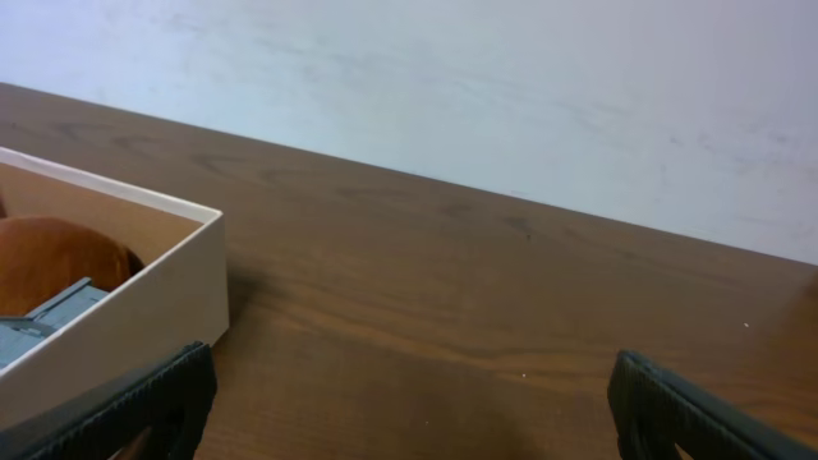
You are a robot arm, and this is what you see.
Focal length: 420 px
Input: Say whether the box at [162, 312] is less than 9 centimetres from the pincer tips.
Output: no
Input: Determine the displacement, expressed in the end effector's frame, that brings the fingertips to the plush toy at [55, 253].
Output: left by 20.6 centimetres, down by 4.2 centimetres and forward by 13.9 centimetres
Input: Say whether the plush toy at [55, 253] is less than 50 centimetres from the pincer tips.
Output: yes
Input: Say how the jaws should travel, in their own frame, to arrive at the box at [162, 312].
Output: left by 13.4 centimetres, down by 6.5 centimetres and forward by 11.4 centimetres
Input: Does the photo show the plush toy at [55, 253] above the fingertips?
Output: yes
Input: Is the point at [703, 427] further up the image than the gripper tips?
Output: no
